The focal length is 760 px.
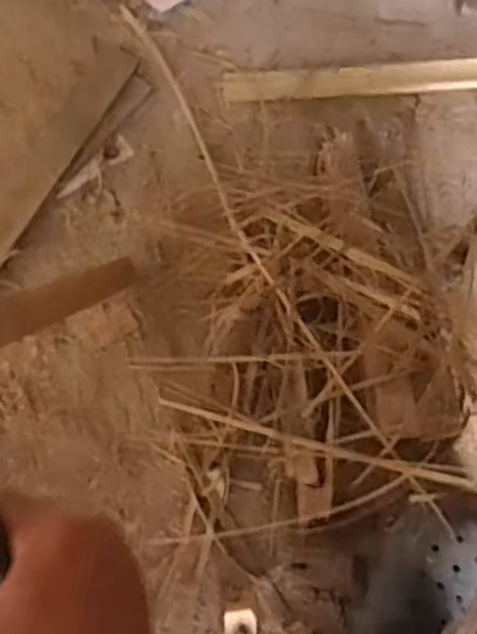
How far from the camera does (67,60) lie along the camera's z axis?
2.856 feet

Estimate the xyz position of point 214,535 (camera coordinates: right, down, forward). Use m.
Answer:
(-0.023, 0.208, 0.747)

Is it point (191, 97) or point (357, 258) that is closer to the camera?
point (357, 258)

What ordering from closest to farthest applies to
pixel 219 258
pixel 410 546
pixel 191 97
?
1. pixel 410 546
2. pixel 219 258
3. pixel 191 97

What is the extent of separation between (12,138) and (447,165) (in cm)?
49.1

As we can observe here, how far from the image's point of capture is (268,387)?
0.771 metres

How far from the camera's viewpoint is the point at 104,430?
0.775 metres

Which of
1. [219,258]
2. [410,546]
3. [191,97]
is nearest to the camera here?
[410,546]

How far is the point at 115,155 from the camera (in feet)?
2.755

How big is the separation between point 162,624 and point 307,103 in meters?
0.563

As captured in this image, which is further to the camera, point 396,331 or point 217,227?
point 217,227

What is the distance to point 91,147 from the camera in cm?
83.8

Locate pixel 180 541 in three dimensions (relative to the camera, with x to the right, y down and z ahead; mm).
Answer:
(-56, 214, 748)

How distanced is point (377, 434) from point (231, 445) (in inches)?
5.61

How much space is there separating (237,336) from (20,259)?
24.5 centimetres

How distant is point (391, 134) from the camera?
845 mm

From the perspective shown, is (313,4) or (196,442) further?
(313,4)

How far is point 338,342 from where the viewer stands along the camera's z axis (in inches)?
29.37

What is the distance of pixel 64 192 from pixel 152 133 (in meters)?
0.119

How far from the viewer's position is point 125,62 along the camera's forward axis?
0.864 m

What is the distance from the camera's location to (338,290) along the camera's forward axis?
730 millimetres

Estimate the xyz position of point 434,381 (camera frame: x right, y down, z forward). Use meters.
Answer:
(0.177, 0.058, 0.695)

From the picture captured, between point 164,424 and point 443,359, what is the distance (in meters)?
0.279
